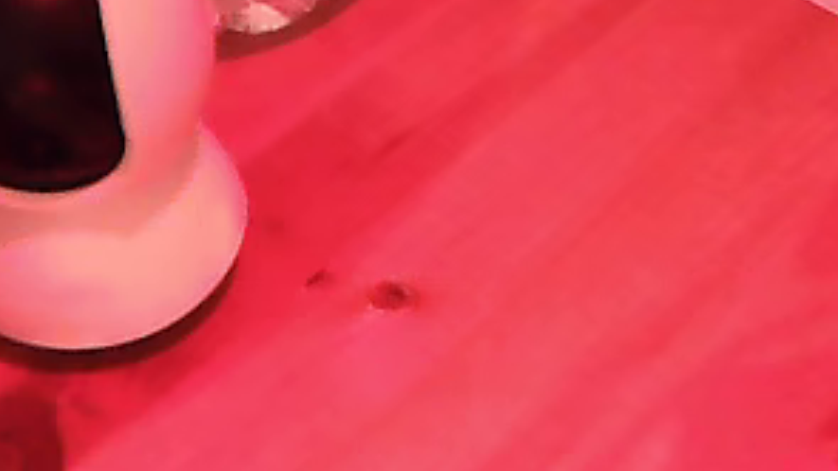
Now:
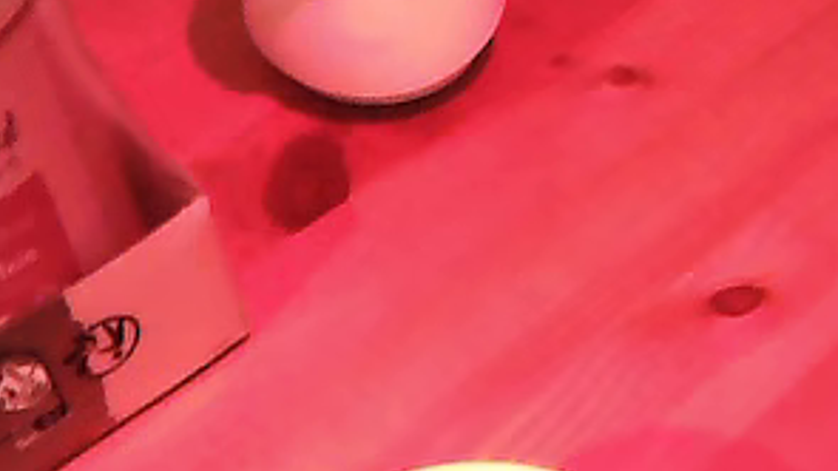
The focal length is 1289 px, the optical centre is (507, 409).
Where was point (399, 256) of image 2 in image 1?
out of view
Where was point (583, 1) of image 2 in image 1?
[342, 198]
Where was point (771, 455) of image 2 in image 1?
out of view
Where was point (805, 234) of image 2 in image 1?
out of view
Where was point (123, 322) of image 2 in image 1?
out of view
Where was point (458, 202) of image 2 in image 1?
out of view
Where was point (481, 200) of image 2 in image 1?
out of view
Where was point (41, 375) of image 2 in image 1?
out of view
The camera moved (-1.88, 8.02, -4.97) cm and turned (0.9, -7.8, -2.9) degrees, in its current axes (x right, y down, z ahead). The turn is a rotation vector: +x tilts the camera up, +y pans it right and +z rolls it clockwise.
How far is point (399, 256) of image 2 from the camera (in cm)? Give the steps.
Same point in image 1: out of view, so can't triangulate
Depth: about 36.5 cm
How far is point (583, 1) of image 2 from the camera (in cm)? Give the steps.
Same point in image 1: (342, 198)
Lens distortion: small
With the camera's turn undone = (342, 198) rotated by (-0.9, 7.8, 2.9) degrees = (529, 217)
Shift in y = 217 - 1 = 216 px
Pixels from centre = 217 - 409 = -192 px
Depth = (focal length * move down - pixels from centre * move ahead) / shift = (1289 * 8.02 - (-192) * (-4.97)) / 216 = (10337.78 - 954.24) / 216 = 9383.54 / 216 = 43.4 cm
